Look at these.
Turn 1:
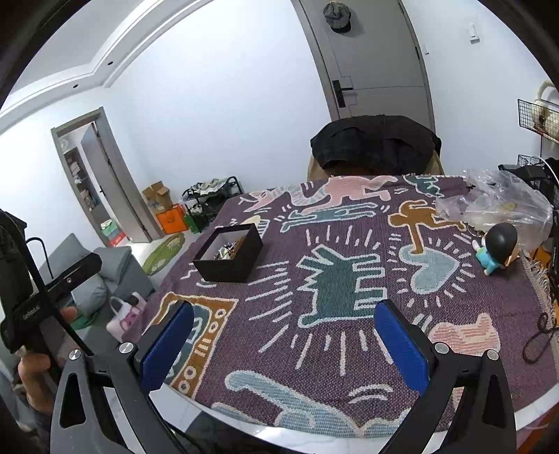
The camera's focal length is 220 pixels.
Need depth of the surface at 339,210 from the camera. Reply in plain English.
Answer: Roughly 0.507 m from the viewpoint.
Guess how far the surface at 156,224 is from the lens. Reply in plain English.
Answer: 2.585 m from the camera.
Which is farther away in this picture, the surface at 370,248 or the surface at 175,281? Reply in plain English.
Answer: Looks like the surface at 175,281.
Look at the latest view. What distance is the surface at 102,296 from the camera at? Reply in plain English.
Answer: It's 1.004 m away.
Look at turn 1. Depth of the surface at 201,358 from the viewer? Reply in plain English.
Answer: It's about 0.279 m away.
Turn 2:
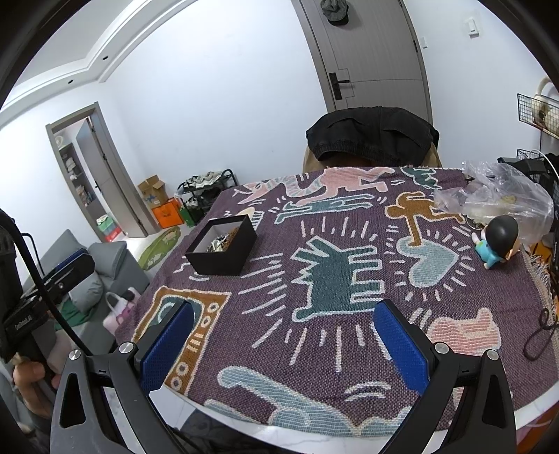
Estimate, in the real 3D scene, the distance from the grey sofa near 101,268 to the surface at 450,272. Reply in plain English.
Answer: I'd say 1.983 m.
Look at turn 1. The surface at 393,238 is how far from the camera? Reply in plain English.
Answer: It's about 0.374 m away.
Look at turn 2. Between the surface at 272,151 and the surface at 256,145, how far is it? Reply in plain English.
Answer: That's roughly 0.151 m.
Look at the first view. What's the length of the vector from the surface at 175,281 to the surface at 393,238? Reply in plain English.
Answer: roughly 0.481 m
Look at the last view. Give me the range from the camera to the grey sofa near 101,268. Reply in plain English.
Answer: Maybe 1.255 m.
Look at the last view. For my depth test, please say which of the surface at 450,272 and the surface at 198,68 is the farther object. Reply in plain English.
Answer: The surface at 198,68 is further.
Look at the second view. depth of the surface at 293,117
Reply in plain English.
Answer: Roughly 1.583 m.
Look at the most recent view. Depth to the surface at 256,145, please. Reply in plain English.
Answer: Around 1.819 m.
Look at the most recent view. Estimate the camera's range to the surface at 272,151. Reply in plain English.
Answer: It's about 1.829 m away.
